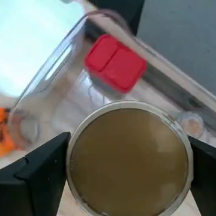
Let me know the depth of the round brown-topped jar at column 128, row 157.
A. 5.3 cm B. 8.6 cm C. 22.8 cm D. 14.0 cm
Answer:
B.
